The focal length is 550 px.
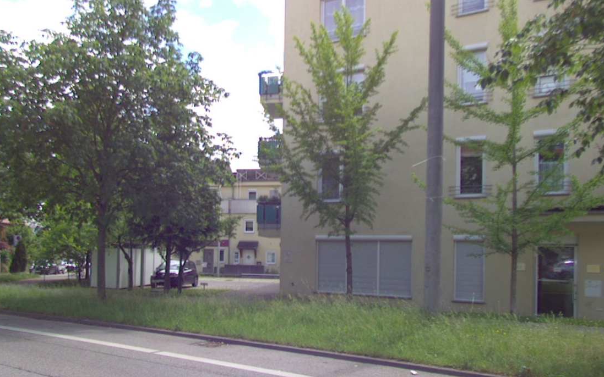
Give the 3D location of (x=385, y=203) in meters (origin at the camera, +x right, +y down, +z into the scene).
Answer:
(2.80, 0.53, 19.32)

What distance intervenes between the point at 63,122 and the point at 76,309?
4.64 meters

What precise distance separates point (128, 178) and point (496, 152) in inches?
403

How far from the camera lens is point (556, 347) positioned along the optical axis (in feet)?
27.0

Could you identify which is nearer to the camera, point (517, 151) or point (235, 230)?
point (517, 151)

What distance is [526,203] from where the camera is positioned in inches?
563

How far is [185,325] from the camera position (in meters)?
10.8

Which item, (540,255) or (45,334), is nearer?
(45,334)

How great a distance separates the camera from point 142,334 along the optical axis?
1070cm

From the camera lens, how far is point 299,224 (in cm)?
2070

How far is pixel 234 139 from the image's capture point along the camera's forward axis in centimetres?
1461

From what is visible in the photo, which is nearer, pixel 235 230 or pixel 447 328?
pixel 447 328

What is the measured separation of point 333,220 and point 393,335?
8.51 metres

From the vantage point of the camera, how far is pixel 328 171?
17.4 meters

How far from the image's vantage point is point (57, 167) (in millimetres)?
14739

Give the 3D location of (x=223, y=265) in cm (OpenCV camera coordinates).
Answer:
(-733, 695, 5055)

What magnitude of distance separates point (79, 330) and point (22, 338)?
54.6 inches

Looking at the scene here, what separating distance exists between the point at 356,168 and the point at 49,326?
28.4 feet

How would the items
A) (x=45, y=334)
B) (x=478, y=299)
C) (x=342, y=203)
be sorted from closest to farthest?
(x=45, y=334) < (x=342, y=203) < (x=478, y=299)

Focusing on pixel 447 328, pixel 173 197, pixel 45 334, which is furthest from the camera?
pixel 173 197

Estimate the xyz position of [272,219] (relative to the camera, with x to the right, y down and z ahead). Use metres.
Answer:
(-1.35, 1.33, 24.65)

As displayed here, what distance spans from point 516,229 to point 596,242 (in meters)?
3.97

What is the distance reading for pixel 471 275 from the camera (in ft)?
58.8
